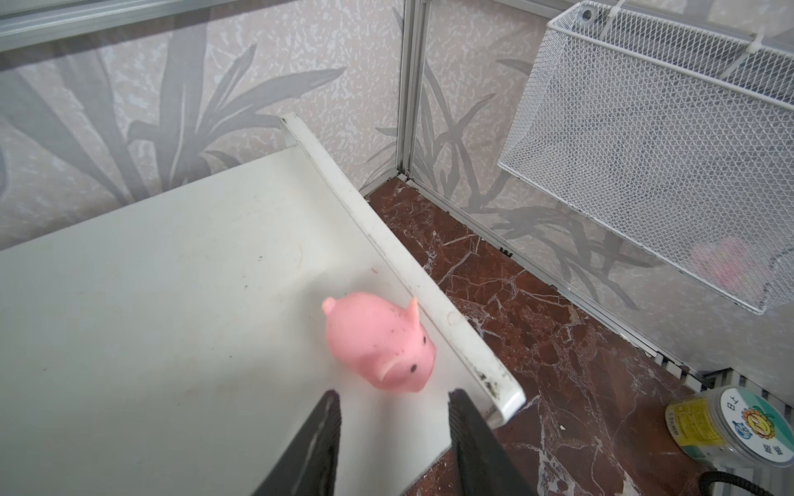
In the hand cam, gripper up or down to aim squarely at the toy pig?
The answer is up.
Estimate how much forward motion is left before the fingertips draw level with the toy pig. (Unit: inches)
About 0.6 in.
